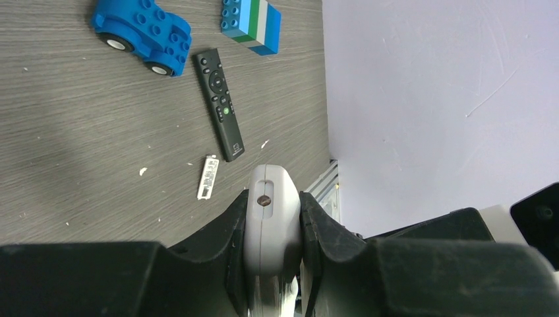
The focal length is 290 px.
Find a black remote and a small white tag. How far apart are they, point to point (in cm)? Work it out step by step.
Black remote: pixel (208, 66), depth ≈ 35.8 cm
Small white tag: pixel (212, 162), depth ≈ 38.7 cm
Offset in the image plane ≈ 12.1 cm
Depth offset = 38.7 - 35.8 = 2.9 cm
Distance = sqrt(offset in the image plane^2 + depth offset^2) = sqrt(12.1^2 + 2.9^2) = 12.4 cm
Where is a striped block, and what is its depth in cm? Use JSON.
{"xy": [251, 23], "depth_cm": 39.2}
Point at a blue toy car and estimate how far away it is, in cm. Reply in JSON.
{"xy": [140, 30], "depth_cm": 25.4}
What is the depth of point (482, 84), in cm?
57.0
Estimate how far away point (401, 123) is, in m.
0.673
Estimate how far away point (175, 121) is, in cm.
33.9
